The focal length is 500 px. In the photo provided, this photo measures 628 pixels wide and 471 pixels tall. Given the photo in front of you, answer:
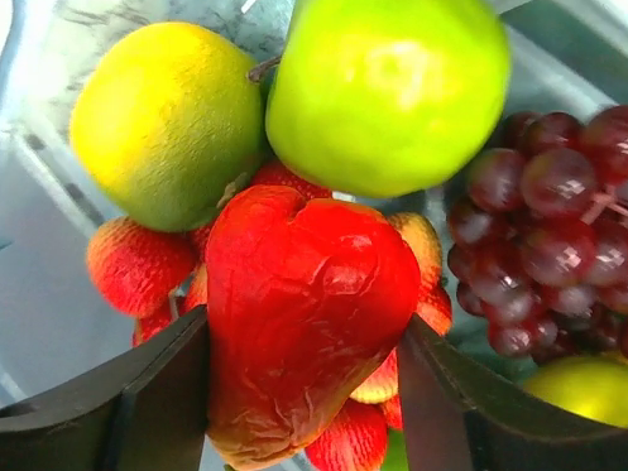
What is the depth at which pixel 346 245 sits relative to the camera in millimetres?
116

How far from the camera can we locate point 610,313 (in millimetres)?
188

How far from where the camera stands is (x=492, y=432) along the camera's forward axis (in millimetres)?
62

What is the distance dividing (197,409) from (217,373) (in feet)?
0.035

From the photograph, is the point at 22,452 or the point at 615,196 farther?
the point at 615,196

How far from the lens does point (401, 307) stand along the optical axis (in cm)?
12.4

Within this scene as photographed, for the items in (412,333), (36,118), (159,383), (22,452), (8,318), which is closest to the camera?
(22,452)

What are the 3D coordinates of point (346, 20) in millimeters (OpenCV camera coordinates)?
(9, -57, 134)

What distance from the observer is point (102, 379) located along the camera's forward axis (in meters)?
0.087

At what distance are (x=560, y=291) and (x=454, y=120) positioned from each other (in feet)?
0.258

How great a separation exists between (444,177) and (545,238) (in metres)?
0.037

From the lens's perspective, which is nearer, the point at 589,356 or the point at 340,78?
the point at 340,78

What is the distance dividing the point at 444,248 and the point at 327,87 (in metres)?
0.103

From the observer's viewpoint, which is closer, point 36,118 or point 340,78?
point 340,78

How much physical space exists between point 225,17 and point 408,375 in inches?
6.39

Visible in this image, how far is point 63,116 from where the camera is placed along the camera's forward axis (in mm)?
234

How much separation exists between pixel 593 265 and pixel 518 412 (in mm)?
97

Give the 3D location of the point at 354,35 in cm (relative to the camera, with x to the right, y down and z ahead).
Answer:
(1.1, -5.3, 13.3)

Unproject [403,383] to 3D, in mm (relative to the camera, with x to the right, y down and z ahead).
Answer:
(24, 39, 129)

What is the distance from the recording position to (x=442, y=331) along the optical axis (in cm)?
21.6

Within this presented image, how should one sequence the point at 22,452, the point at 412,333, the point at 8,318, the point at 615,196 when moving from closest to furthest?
the point at 22,452
the point at 412,333
the point at 615,196
the point at 8,318

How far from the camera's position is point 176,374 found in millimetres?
104

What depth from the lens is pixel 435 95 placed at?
0.453 ft
